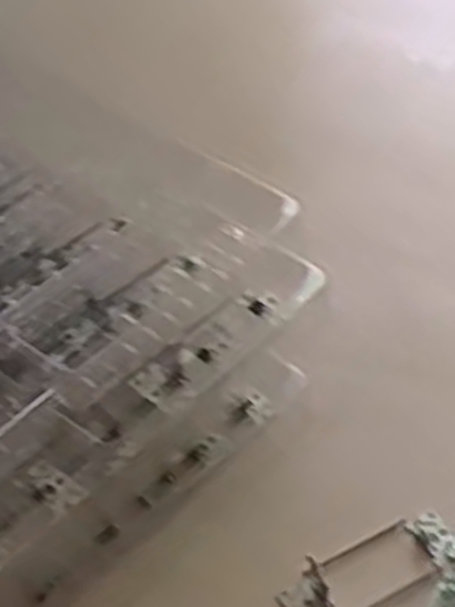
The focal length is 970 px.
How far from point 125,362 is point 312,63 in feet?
1.644

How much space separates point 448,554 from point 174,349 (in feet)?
0.620

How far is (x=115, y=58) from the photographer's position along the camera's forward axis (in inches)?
31.25

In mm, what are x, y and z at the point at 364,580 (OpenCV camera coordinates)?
(74, 149, 511)

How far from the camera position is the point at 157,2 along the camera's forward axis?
788mm

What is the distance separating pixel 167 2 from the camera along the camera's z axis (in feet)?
2.634

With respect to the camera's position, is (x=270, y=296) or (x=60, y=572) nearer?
(x=60, y=572)

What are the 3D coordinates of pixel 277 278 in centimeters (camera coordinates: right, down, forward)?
(2.9, -1.4, 56.0)

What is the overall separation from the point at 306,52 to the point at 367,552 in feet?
1.712

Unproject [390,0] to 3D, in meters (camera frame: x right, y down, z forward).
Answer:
(0.162, -0.298, 0.983)

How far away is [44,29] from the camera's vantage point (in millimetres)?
706

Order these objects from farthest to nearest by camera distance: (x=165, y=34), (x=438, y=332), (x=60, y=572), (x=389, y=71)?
1. (x=389, y=71)
2. (x=165, y=34)
3. (x=438, y=332)
4. (x=60, y=572)

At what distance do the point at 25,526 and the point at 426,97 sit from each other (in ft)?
1.931

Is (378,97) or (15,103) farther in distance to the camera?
(378,97)

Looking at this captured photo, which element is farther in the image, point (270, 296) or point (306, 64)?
point (306, 64)

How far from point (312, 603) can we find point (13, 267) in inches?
9.55

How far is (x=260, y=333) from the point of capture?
53.4cm

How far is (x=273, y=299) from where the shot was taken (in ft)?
1.824

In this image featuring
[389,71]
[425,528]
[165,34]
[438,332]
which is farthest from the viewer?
[389,71]

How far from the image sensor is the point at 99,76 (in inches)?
31.23

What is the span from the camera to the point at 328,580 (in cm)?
50.3

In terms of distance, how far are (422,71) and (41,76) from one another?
0.346 meters

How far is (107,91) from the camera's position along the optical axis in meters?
0.819
